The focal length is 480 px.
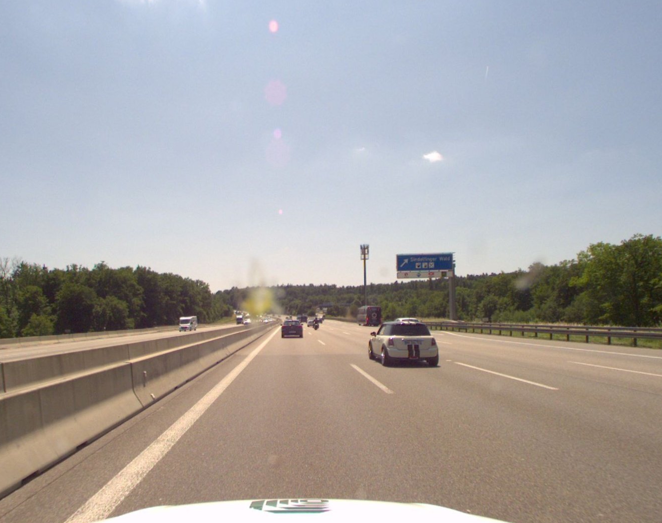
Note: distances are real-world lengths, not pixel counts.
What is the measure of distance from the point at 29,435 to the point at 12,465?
484 millimetres

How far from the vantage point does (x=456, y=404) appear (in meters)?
8.53

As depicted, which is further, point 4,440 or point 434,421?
point 434,421

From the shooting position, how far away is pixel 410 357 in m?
13.7

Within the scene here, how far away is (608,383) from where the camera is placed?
11330 millimetres

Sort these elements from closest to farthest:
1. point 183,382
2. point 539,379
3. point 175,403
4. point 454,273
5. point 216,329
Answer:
point 175,403, point 183,382, point 539,379, point 216,329, point 454,273

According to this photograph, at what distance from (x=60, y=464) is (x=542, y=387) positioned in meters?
9.47

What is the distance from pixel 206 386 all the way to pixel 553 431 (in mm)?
7181

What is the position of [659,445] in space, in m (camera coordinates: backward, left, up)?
(-5.90, -3.80, -2.15)

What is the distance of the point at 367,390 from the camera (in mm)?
10169

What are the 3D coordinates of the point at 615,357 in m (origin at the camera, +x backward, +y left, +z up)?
(-18.59, -10.26, -3.55)

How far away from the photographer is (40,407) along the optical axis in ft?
15.7

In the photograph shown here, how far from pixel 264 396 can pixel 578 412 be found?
17.8 ft

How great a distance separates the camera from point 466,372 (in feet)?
44.3

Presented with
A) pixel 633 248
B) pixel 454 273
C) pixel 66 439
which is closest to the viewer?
pixel 66 439

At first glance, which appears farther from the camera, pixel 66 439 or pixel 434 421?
pixel 434 421

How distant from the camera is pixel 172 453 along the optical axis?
17.2 feet

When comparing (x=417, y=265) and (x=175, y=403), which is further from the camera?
(x=417, y=265)

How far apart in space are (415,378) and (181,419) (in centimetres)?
664

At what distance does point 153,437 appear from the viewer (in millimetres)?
5959

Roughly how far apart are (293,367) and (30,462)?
10974 mm

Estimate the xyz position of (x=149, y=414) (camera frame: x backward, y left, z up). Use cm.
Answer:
(-742, 299, -245)

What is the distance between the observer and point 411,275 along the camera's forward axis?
60439mm
